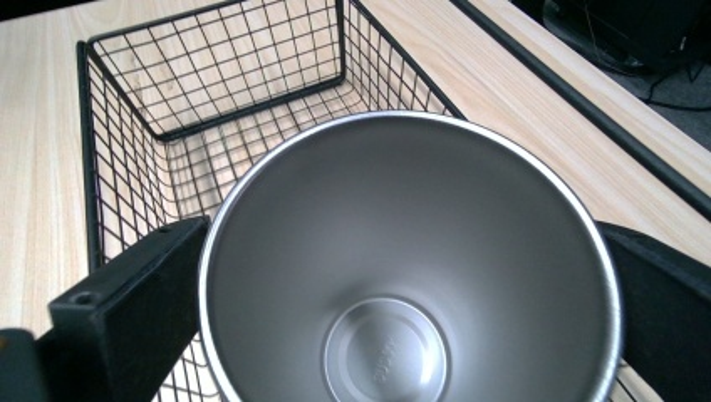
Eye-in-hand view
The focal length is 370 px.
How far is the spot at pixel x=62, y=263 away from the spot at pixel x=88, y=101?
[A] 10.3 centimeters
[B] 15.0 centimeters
A
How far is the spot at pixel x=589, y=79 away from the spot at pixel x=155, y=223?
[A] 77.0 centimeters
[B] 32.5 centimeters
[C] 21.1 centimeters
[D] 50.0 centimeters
B
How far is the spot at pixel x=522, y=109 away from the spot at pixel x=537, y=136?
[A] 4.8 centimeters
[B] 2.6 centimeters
B
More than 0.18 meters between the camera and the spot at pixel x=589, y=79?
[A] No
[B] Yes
B
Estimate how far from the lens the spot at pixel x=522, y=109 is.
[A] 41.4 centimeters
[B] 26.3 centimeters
B
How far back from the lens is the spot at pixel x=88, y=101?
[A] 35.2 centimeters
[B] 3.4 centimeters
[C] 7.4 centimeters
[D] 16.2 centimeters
D
